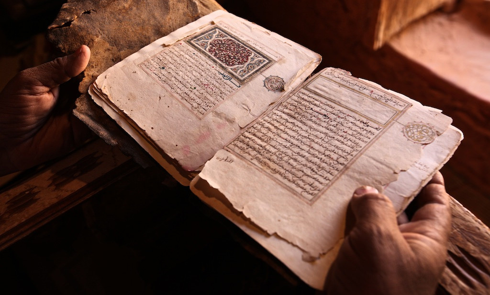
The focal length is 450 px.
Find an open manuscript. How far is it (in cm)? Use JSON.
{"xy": [271, 134], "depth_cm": 38.5}
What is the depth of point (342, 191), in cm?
34.5
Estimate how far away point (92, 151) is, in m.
0.467
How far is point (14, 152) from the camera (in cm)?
46.9
